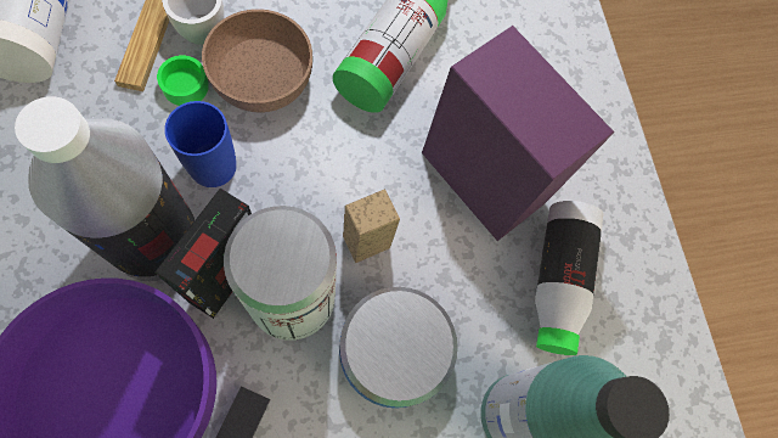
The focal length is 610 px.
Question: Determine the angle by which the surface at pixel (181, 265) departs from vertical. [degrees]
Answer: 90°

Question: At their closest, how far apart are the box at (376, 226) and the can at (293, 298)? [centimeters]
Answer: 2.3 cm

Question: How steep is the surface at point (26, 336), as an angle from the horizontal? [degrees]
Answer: 87°

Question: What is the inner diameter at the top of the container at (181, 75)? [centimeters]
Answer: 3.2 cm

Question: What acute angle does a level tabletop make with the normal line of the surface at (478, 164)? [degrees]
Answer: 0°

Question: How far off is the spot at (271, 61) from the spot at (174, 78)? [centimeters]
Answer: 8.3 cm

